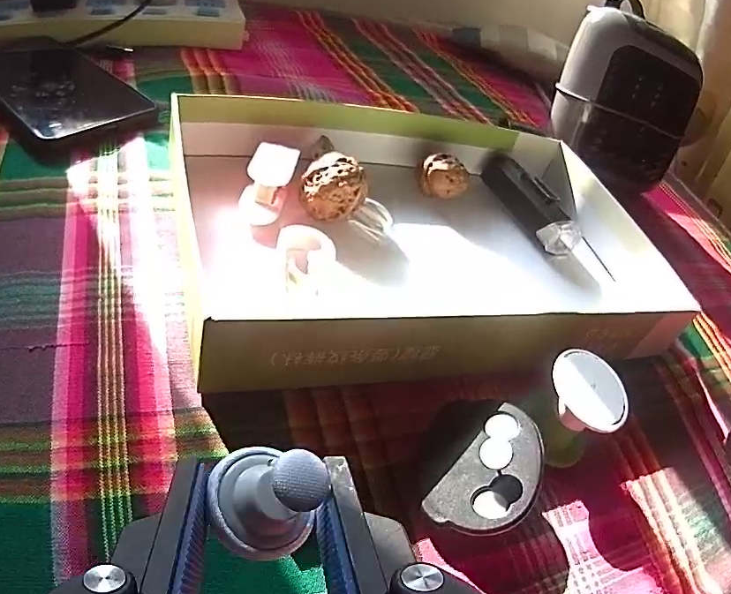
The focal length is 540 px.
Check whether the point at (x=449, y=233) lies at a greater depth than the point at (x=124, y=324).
Yes
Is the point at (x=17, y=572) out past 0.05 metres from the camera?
Yes
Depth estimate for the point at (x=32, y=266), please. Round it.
0.18 metres
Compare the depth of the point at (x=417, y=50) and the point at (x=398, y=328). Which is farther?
The point at (x=417, y=50)
